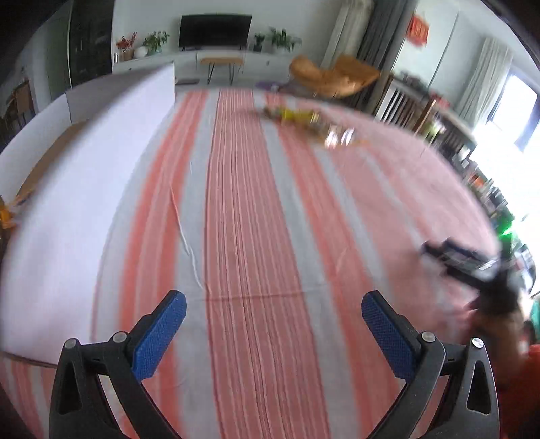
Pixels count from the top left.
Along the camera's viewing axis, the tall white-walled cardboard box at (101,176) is 5.0 inches out.
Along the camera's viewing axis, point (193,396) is 4.4 inches out.
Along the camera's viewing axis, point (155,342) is 2.8 inches out.
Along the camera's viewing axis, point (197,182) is 9.1 inches out.
